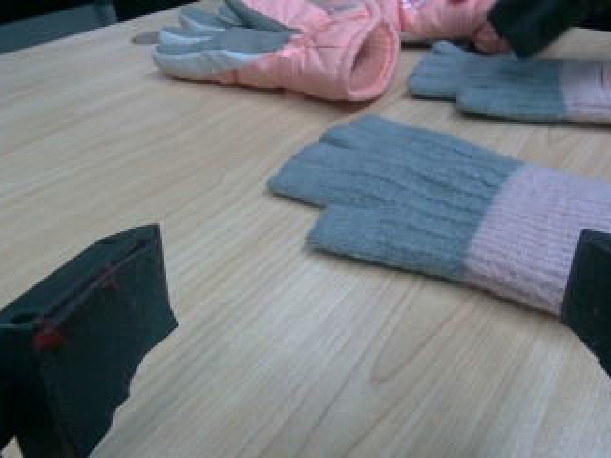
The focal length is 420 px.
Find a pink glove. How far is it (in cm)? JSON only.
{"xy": [316, 50], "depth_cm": 26.8}
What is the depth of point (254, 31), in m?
0.310
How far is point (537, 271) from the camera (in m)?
0.148
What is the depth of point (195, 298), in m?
0.163
